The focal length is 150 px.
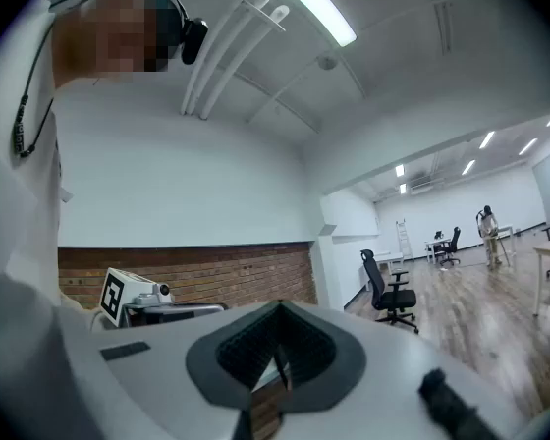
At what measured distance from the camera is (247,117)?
188.1 centimetres

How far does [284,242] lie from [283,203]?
0.475 metres

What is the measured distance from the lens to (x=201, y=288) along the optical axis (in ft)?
3.615

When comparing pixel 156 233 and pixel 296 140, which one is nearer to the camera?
pixel 156 233

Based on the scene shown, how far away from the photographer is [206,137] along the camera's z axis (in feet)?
4.699

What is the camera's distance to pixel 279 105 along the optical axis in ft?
5.707

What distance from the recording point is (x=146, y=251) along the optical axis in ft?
3.045

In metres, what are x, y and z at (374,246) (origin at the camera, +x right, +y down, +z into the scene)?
(2.924, 0.743, 3.811)

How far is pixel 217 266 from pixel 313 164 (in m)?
2.139

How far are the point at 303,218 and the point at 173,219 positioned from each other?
4.894 feet

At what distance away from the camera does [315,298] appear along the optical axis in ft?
6.027

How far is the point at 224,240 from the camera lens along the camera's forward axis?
1246 millimetres

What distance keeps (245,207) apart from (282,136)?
1554 millimetres

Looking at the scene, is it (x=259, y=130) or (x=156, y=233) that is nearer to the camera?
(x=156, y=233)

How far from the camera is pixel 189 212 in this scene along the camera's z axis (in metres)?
1.136

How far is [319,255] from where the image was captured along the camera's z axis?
193.5 centimetres

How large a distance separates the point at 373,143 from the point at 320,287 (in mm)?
2079

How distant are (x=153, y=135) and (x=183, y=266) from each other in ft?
4.123

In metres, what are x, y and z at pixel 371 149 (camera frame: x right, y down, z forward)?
(1.265, -0.942, 1.654)

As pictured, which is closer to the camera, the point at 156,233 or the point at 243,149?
the point at 156,233

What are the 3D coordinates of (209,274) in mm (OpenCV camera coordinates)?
(-566, 466, 1177)

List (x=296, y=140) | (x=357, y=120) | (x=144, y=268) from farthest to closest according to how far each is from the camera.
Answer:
(x=296, y=140) > (x=357, y=120) > (x=144, y=268)

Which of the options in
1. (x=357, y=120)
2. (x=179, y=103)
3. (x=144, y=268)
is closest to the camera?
(x=144, y=268)
